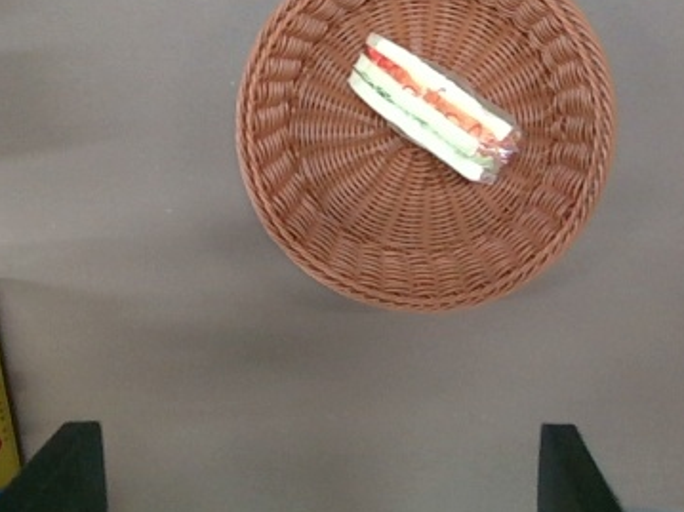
Q: To grasp the sandwich, what opening width is needed?
1) 5.0 cm 2) 21.4 cm 3) 10.4 cm 4) 2.4 cm
A: 1
Q: How far into the scene is the sandwich, counting from the camera?
1) 30.1 cm 2) 52.7 cm
A: 2
Q: Please give distance of the sandwich seen at x=433, y=105 from the basket seen at x=342, y=227.
1) 57.1 cm 2) 15.4 cm 3) 8.0 cm 4) 29.7 cm
A: 2
